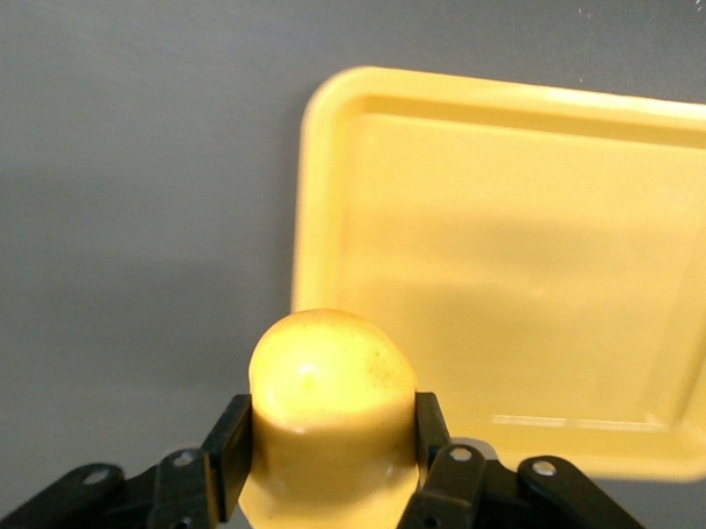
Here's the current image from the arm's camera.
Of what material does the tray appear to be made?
The tray appears to be made of plastic.
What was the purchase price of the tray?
The price cannot be determined from the photo.
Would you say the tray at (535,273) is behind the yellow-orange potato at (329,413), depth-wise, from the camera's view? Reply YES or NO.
YES.
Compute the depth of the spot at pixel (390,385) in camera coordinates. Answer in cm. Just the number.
14.7
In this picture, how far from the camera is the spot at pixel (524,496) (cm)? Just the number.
10.4
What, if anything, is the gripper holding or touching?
The gripper is holding a smooth, rounded yellow object that resembles a potato or a fruit.
